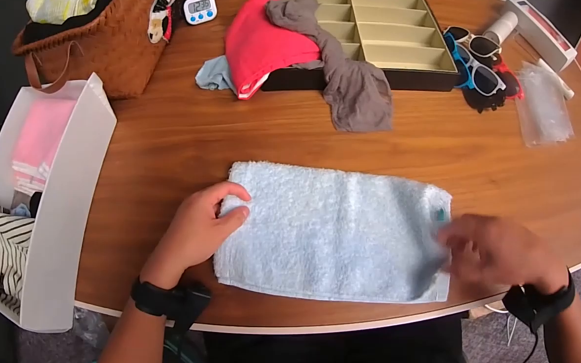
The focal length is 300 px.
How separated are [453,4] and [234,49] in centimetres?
48.8

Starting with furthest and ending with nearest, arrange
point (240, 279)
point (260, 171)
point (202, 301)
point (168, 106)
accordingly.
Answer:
point (168, 106) > point (260, 171) > point (240, 279) > point (202, 301)

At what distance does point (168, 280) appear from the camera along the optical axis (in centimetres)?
30.7

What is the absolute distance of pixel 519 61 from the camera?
1.610 ft

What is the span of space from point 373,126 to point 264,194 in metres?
0.190

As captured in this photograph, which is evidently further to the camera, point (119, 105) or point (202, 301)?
point (119, 105)

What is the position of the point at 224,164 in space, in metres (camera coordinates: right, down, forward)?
(-0.095, -0.023, 0.426)

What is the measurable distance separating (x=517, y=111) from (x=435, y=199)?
0.943 feet

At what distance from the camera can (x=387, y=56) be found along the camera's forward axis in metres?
0.479

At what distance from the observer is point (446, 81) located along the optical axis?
19.79 inches

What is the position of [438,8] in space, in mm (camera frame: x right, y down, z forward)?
(319, -368, 519)

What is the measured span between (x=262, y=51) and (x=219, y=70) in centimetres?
9.2

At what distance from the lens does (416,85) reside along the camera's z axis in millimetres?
522

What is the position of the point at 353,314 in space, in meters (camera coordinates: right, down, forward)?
(0.077, 0.172, 0.355)

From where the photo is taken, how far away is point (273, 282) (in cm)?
35.8

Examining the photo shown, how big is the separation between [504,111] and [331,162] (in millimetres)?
348

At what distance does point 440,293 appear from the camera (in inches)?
13.61

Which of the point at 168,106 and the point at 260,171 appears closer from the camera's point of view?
the point at 260,171

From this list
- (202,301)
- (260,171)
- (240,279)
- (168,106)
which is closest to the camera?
(202,301)

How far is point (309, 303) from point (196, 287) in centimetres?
13.8

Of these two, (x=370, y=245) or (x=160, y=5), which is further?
(x=160, y=5)

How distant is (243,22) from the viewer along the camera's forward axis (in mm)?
475

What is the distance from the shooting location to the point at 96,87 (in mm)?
386
